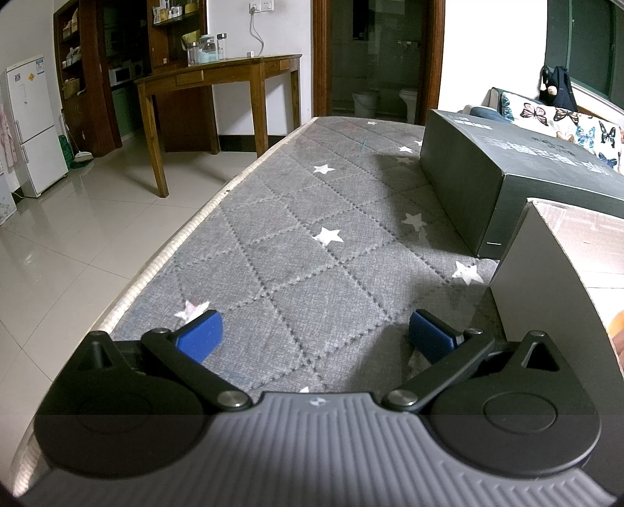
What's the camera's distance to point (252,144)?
224.1 centimeters.
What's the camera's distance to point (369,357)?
14.1 centimeters.
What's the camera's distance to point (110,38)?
220.8 centimeters.
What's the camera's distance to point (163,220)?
148.5 centimeters.
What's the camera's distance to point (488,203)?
18.2 centimeters.
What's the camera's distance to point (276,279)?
18.7 centimeters.
